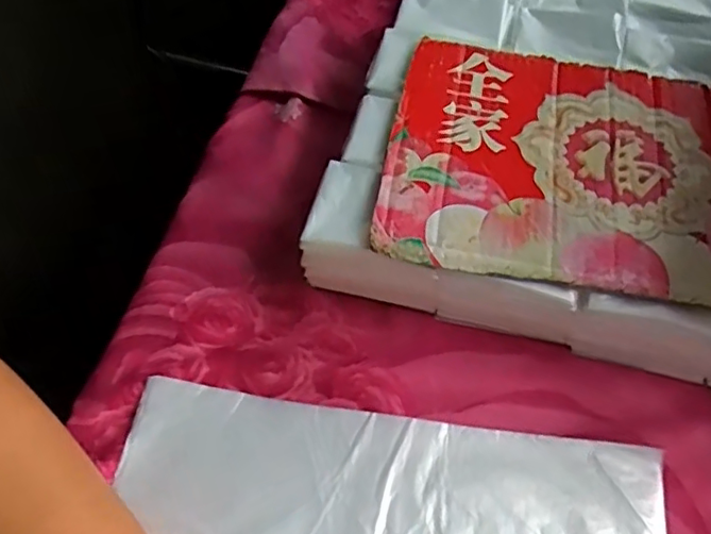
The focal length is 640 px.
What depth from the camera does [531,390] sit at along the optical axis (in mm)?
395

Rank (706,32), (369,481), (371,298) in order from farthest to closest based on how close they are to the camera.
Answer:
(706,32)
(371,298)
(369,481)

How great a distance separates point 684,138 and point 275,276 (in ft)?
0.964

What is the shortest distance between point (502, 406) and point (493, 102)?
0.678 feet

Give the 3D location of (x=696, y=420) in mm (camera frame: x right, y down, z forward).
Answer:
(211, 95, 387)

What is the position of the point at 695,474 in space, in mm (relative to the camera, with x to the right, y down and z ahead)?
(201, 123, 370)

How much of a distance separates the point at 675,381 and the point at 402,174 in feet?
0.720

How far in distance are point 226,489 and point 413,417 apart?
11.4 cm

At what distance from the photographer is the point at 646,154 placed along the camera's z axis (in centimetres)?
42.0

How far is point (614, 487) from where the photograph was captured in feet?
1.197

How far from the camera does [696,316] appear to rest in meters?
0.365

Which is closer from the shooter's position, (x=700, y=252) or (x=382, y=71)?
(x=700, y=252)

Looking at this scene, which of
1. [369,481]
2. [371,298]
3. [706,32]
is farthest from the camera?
[706,32]

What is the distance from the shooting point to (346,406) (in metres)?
0.390

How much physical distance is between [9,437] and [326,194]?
213mm

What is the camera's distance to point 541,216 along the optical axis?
395 mm

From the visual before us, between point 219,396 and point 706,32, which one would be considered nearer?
point 219,396

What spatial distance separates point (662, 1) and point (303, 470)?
19.27 inches

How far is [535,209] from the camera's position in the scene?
0.397 m

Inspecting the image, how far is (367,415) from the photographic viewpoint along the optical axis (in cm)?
38.5

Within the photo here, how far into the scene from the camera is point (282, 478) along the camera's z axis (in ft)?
1.205

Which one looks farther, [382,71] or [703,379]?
[382,71]

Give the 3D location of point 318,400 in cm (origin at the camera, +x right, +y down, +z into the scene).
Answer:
(-2.2, 8.1, 39.0)
